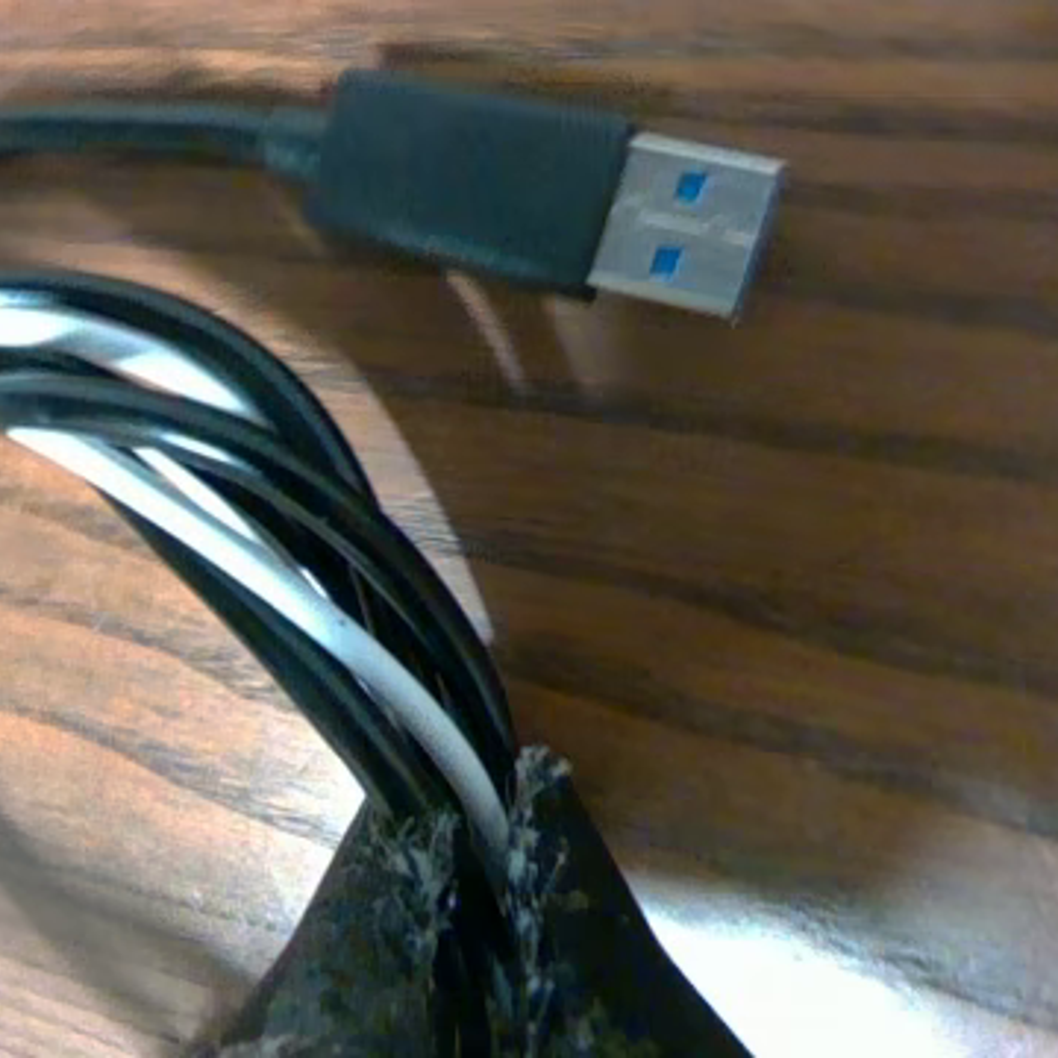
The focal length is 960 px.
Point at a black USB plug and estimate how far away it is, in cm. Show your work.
Position in the image: (568, 204)
Edges: (323, 141), (761, 244)
Apparent size = √((761 - 323)² + (244 - 141)²) = 450 px
Physical size ≈ 4.1 cm
Depth = focal length × physical size / apparent size = 960 × 4.1 / 450 = 8.7 cm
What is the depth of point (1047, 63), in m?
0.07
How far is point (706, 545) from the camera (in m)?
0.09
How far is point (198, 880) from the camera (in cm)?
11.7
